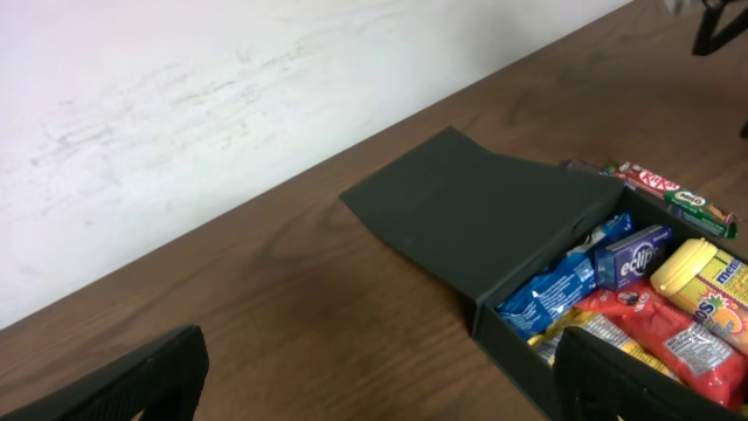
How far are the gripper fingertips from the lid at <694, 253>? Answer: approx. 34.3 centimetres
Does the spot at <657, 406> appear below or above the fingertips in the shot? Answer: below
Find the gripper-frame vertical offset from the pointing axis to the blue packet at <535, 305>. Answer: down by 15.3 centimetres
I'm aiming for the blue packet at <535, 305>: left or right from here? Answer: right
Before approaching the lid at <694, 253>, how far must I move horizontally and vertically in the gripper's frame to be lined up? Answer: right by 26.5 centimetres and down by 9.7 centimetres
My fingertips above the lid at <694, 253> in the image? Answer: no
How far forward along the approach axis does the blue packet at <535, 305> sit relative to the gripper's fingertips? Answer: approx. 19.6 centimetres
